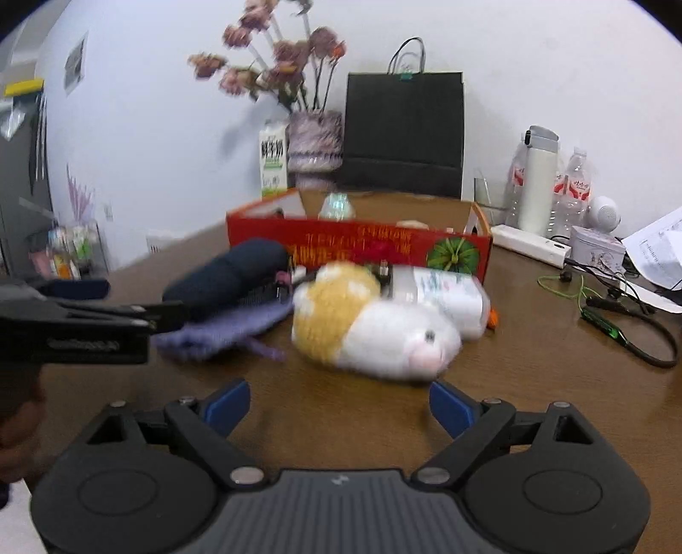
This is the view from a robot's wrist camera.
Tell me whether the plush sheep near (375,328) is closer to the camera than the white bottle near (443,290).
yes

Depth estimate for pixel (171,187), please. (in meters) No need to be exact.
1.01

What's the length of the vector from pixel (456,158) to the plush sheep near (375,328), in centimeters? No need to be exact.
49

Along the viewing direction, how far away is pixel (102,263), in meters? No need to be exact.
1.47

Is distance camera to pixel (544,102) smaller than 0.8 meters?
yes

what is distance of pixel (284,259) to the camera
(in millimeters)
327

